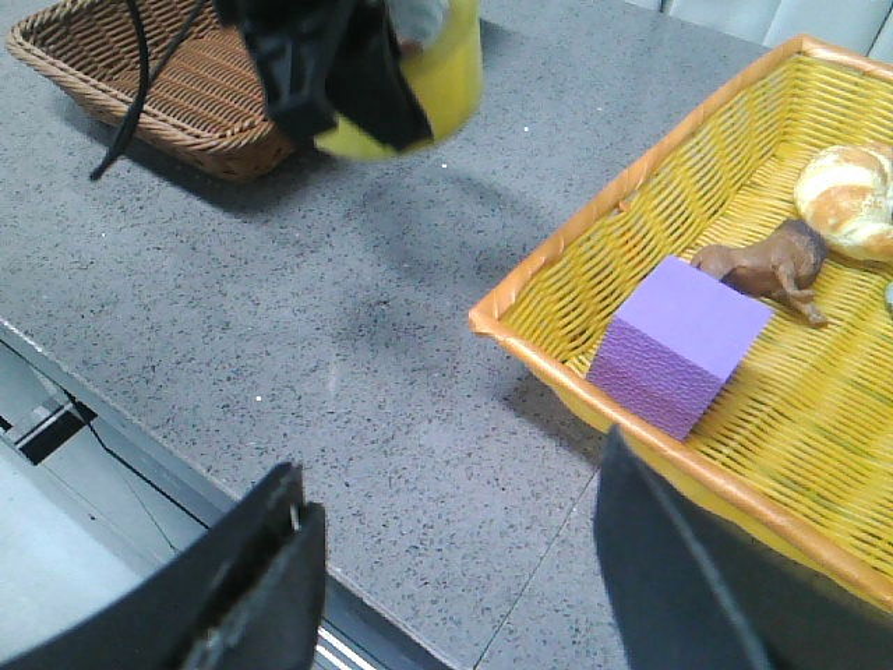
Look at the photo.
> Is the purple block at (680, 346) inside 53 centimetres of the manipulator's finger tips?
Yes
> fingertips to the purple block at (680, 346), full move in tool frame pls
Right: 10.8 centimetres; down: 5.6 centimetres; forward: 20.3 centimetres
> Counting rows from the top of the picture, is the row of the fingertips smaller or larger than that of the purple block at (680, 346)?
Larger
